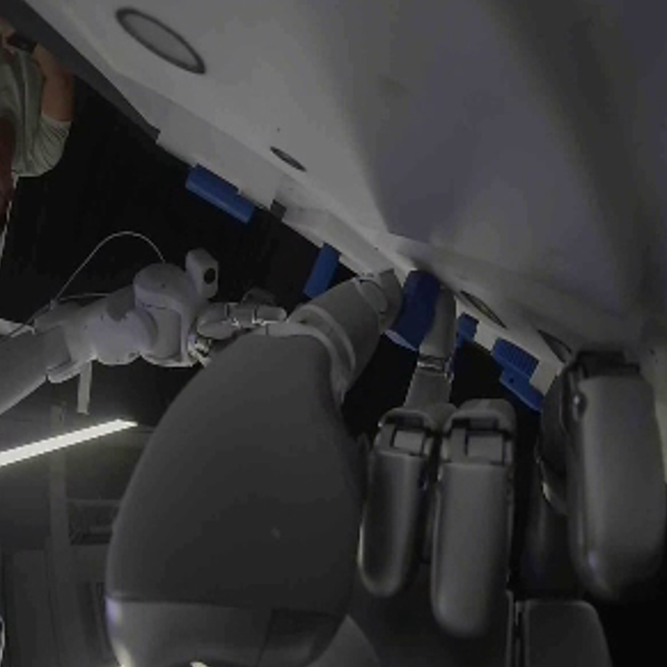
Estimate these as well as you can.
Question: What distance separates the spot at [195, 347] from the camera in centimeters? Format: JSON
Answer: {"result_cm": 36.2}

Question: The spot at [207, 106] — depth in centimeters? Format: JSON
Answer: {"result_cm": 8.5}

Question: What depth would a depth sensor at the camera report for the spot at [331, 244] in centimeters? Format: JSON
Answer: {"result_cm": 22.1}

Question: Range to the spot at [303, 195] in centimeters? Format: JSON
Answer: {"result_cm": 20.9}

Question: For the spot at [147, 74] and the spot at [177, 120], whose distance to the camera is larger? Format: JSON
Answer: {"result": "spot at [177, 120]"}

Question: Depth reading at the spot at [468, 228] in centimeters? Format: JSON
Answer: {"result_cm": 5.6}

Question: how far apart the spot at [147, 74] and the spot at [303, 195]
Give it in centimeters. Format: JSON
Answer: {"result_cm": 13.7}

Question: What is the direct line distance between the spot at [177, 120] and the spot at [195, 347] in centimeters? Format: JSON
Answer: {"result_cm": 26.1}

